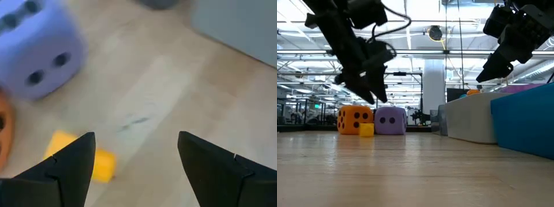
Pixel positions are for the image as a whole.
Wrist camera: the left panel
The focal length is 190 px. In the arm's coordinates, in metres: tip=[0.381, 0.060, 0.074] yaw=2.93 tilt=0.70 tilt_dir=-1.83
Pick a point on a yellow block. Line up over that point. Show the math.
Yellow block: at (104, 165)
Spot straight below the gripper: (125, 152)
Offset right in the picture ≈ -0.021 m
Offset up in the picture ≈ -0.014 m
Picture right, in the arm's axes = (cos(yaw), sin(yaw)) = (cos(2.93), sin(2.93)) = (-0.978, 0.210)
Picture up, in the arm's axes = (-sin(yaw), cos(yaw)) = (-0.210, -0.978)
Move = offset right × picture right + offset up × picture up = -0.021 × (-0.978, 0.210) + (-0.014) × (-0.210, -0.978) = (0.023, 0.009) m
Goal = tip + move = (0.381, 0.060) + (0.023, 0.009) = (0.404, 0.069) m
Distance to move = √(0.023² + 0.009²) = 0.025 m
Lined up before moving (within 0.02 m)? 0.025 ≥ 0.02, so no
